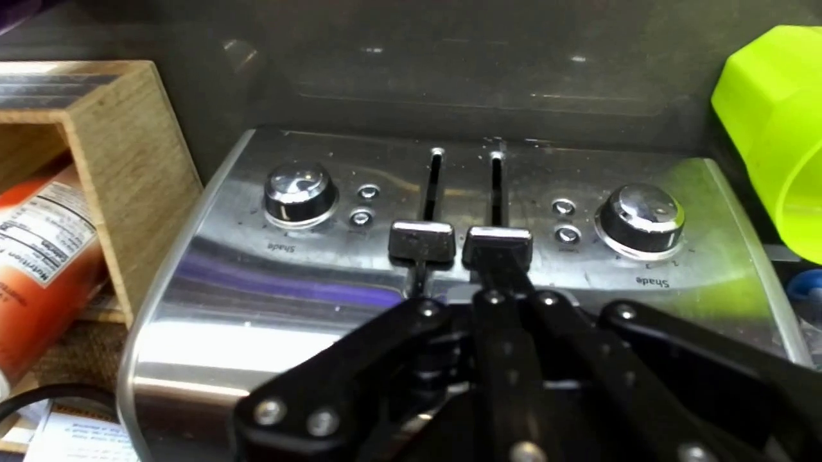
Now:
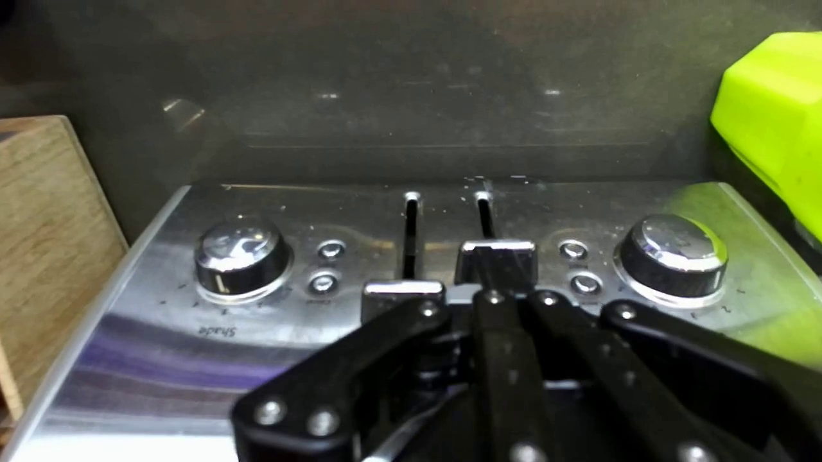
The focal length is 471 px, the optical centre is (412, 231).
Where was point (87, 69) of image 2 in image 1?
[171, 22]
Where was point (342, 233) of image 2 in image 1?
[378, 178]
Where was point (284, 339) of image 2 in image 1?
[330, 257]
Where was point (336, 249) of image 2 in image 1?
[372, 192]
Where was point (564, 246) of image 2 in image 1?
[556, 204]
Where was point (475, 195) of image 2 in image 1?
[491, 154]
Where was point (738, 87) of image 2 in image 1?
[734, 75]
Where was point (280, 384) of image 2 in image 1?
on the gripper
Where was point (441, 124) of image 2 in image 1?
[469, 87]
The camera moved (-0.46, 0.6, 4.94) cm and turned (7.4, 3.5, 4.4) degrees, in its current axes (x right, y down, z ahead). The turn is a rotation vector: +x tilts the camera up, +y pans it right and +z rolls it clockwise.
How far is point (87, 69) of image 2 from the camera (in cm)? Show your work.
Same point in image 1: (171, 22)
Lens distortion: small
Without the rotation = (171, 22) rotated by (-7.4, -3.5, -4.4) degrees = (132, 105)
Shift in x = 132 - 87 = 45 px
Pixels from centre = 132 - 412 = -280 px
Depth = (focal length * move right - pixels from centre * move ahead) / shift = (471 * (-0.46) - (-280) * 4.94) / 45 = (-216.66 - (-1383.2)) / 45 = 1166.54 / 45 = 25.9 cm
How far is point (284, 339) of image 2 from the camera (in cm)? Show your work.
Same point in image 1: (330, 257)
Lens distortion: small
Without the rotation = (330, 257) rotated by (-7.4, -3.5, -4.4) degrees = (303, 327)
Shift in x = 303 - 284 = 19 px
Pixels from centre = 303 - 412 = -109 px
Depth = (focal length * move right - pixels from centre * move ahead) / shift = (471 * (-0.46) - (-109) * 4.94) / 19 = (-216.66 - (-538.46)) / 19 = 321.8 / 19 = 16.9 cm
